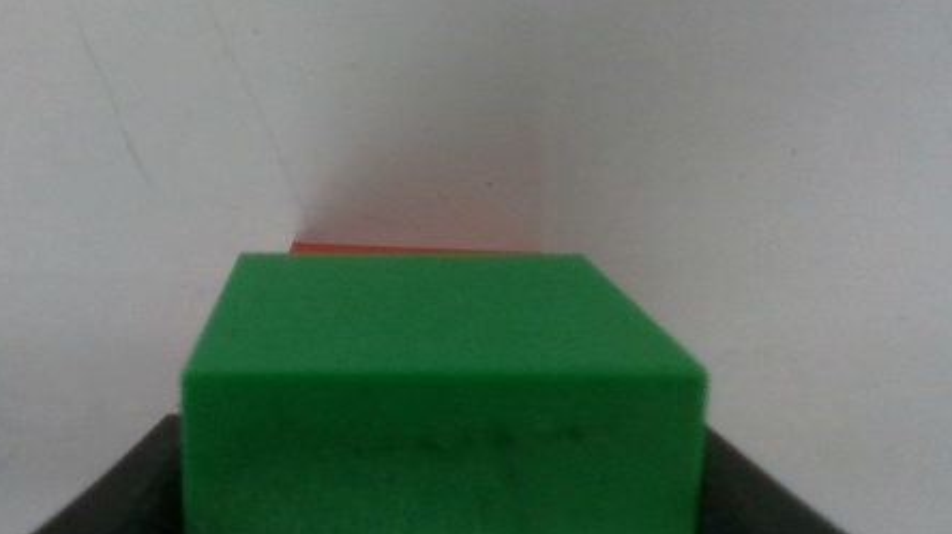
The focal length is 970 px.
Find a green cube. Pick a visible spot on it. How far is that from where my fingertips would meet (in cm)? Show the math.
Where the fingertips would meet: at (423, 498), depth ≈ 11.9 cm
Green cube: at (442, 402), depth ≈ 9.4 cm
Ahead = object depth - fingertip depth = 9.4 - 11.9 = -2.5 cm
Right of the fingertips ≈ 0.1 cm
Down from the fingertips ≈ -1.6 cm
Total distance = √(ahead² + right² + down²) = √((-2.5)² + 0.1² + (-1.6)²) = 3.0 cm
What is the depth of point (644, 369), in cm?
9.6
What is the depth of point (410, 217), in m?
0.187
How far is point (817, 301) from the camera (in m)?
0.191
